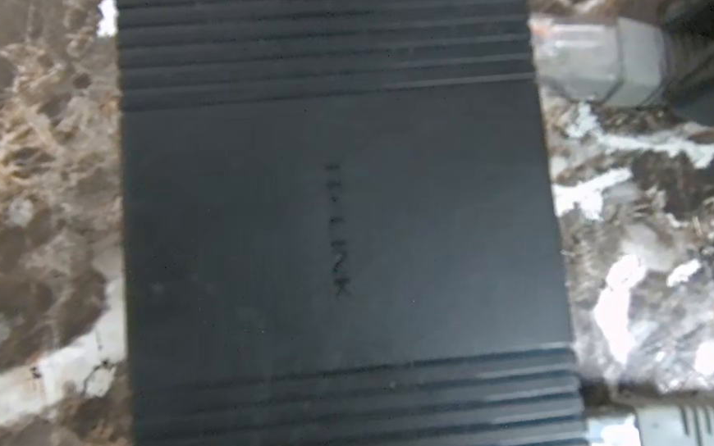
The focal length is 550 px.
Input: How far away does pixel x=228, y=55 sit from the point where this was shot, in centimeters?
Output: About 8.7 cm from the camera.
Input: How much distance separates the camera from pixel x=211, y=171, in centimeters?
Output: Pixel x=211, y=171 sits about 8.4 cm away.
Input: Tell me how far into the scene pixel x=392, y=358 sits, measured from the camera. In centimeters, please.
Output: I'd say 7.9 cm.
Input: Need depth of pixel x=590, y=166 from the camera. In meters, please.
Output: Approximately 0.113 m.
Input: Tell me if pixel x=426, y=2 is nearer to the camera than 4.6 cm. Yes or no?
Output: no
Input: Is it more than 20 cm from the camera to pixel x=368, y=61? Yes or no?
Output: no
